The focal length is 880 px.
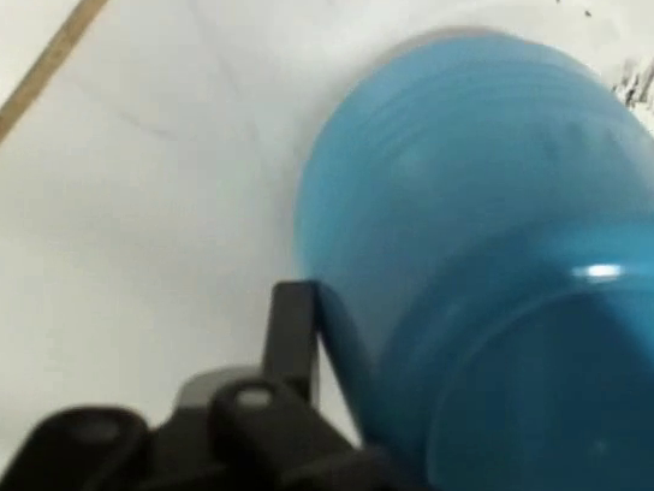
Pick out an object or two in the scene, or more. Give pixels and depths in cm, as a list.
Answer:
- white top shelf (82,256): 18.4 cm

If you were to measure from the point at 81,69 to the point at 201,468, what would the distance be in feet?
0.285

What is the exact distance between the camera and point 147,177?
0.590ft

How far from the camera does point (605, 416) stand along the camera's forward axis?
124mm

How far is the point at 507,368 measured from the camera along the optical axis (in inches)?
4.78

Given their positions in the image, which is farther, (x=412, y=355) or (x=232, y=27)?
(x=232, y=27)

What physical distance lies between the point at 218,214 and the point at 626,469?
10.0 cm

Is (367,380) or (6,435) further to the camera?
(6,435)

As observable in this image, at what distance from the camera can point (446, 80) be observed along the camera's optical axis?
15.9 centimetres

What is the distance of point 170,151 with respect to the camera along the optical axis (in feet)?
0.585

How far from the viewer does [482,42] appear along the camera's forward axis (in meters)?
0.174

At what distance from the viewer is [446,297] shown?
122 mm

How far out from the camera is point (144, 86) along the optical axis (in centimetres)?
17.0

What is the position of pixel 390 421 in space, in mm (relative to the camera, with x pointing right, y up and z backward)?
(9, -26, -126)

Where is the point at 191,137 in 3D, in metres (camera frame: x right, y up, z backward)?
(-0.027, 0.021, -0.178)

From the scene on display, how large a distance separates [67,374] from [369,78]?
0.093m

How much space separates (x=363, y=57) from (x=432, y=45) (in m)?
0.014

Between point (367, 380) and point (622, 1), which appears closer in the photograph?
point (367, 380)
